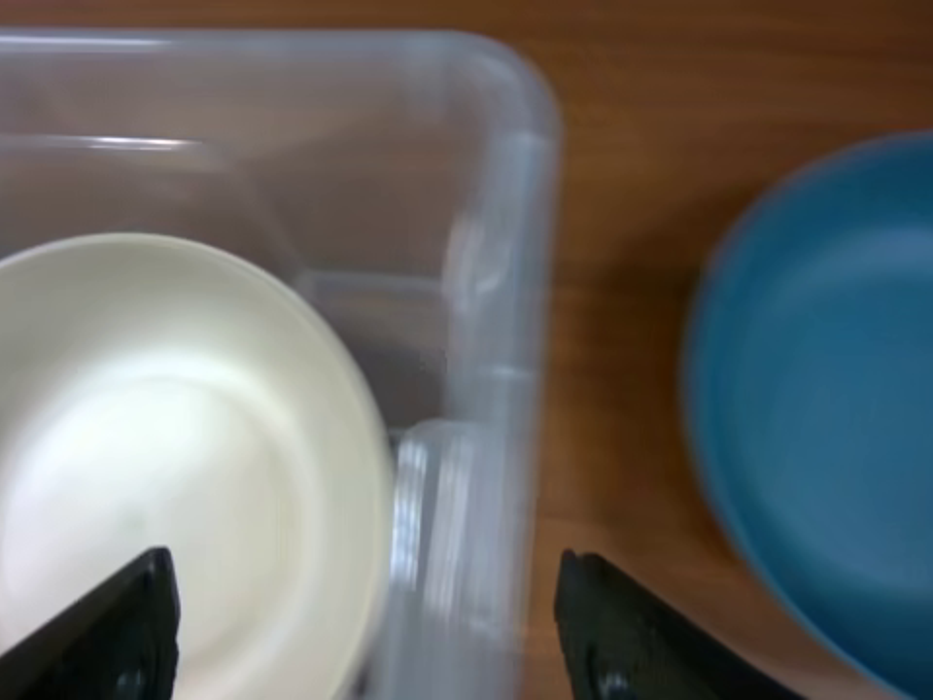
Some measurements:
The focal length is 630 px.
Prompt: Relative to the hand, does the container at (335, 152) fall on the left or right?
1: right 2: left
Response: 2

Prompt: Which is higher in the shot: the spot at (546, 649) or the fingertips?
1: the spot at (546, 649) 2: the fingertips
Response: 2

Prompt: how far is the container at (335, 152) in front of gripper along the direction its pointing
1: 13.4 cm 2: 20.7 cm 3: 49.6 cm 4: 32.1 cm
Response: 1

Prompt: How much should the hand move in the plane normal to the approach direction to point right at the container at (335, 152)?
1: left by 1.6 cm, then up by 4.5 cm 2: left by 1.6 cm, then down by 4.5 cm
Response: 1

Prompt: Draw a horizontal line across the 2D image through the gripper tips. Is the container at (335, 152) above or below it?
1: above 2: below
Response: 1

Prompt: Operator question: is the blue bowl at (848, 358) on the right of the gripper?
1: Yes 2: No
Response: 1

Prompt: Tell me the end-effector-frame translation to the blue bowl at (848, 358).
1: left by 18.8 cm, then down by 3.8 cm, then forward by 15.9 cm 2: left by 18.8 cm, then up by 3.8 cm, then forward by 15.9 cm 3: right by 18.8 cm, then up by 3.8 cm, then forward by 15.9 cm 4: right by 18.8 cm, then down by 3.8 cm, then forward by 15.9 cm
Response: 4

